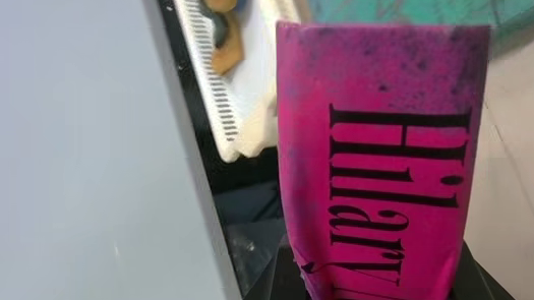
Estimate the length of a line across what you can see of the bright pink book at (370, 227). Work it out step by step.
Actual size: about 2.7 cm
Edges: (287, 226), (463, 229)
Apparent size = sqrt((463 - 287)^2 + (229 - 226)^2) = 176 px
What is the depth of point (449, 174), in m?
0.057
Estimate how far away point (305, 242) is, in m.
0.064
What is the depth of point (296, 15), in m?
0.430
